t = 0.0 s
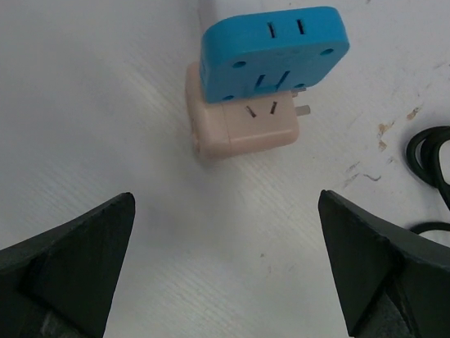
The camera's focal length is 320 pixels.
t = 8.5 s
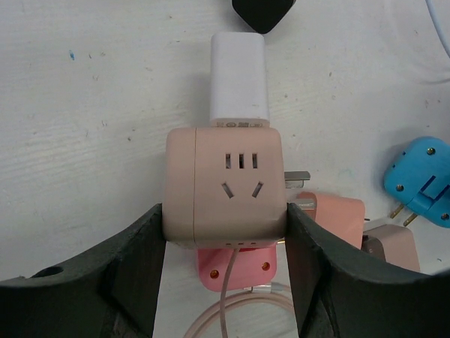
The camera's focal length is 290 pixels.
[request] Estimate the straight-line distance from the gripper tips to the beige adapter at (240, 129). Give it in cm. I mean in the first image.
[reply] 4.4
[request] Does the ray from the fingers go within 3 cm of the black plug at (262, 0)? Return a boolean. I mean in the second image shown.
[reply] False
